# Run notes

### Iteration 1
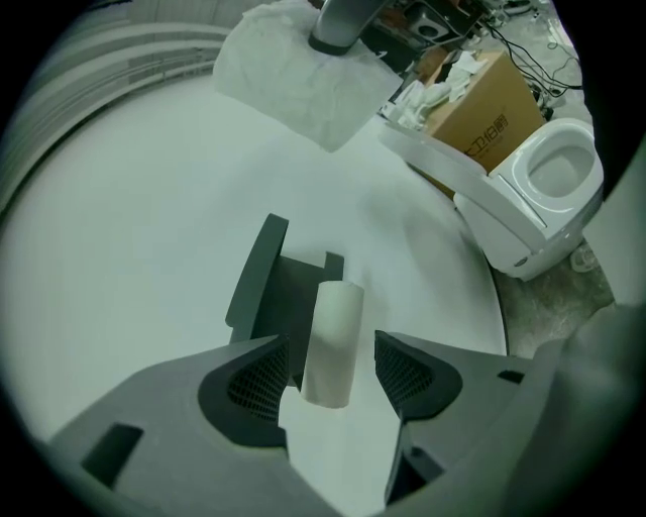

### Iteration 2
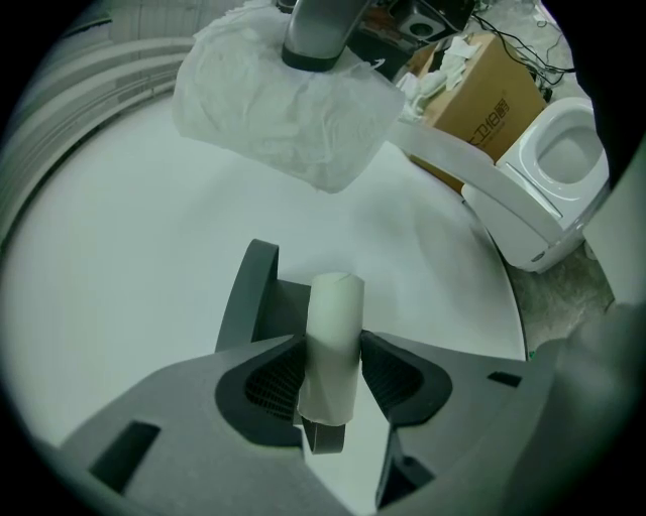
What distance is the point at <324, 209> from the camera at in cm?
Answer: Roughly 29.6 cm
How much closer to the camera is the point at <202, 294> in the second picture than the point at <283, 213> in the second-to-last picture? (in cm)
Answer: 10.9 cm
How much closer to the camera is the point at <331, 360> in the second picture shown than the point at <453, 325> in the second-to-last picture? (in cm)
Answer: 24.0 cm
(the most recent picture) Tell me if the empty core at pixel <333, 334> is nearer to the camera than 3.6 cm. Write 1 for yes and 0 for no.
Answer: 0
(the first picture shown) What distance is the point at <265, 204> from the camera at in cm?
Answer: Roughly 26.6 cm
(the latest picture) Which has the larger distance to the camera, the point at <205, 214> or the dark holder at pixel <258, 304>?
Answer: The point at <205, 214>
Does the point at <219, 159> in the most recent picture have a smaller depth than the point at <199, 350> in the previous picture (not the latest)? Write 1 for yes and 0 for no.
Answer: 0
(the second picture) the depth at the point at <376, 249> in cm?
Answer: Roughly 28.8 cm
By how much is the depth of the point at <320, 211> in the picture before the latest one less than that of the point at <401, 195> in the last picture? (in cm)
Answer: 11.7 cm
